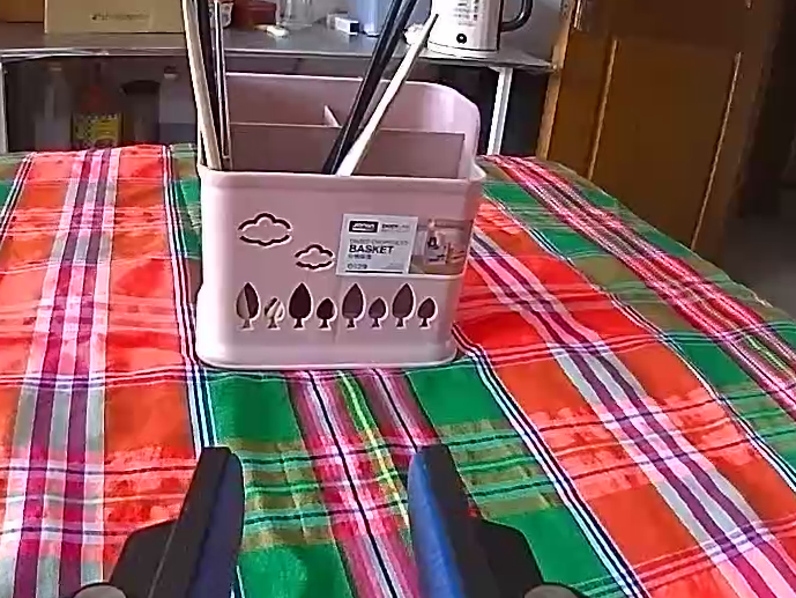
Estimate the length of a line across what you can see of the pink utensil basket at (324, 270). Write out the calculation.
Actual size ≈ 13.9 cm
Opposite edges: (202, 220), (472, 228)
Size in the image = √((472 − 202)² + (228 − 220)²) = 270 px
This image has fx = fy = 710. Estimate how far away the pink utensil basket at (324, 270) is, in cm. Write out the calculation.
Distance from the camera = focal length × actual size ÷ size in the image = 710 × 13.9 ÷ 270 = 36.6 cm
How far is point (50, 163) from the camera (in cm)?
62.8
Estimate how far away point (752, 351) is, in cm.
43.2
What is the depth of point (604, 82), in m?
1.491
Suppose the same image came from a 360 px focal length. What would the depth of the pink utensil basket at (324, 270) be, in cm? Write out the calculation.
Distance from the camera = focal length × actual size ÷ size in the image = 360 × 13.9 ÷ 270 = 18.5 cm
